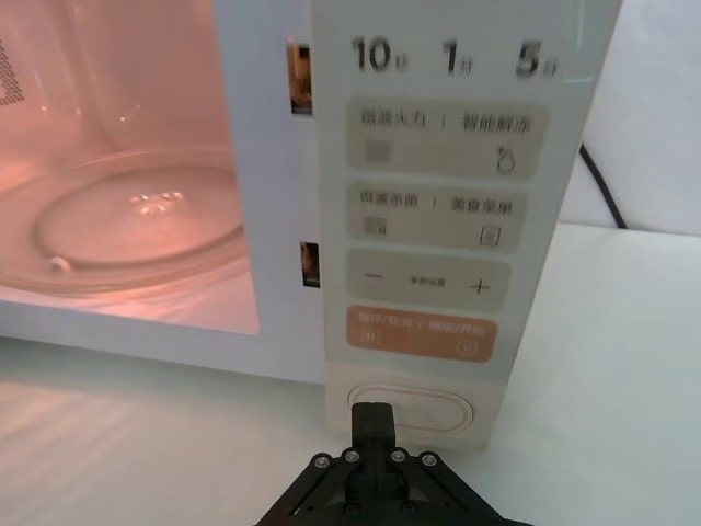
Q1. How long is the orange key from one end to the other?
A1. About 57 mm.

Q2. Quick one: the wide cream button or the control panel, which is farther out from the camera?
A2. The wide cream button.

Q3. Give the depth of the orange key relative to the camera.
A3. About 170 mm.

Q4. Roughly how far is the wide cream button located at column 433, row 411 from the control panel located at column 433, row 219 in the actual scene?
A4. About 97 mm.

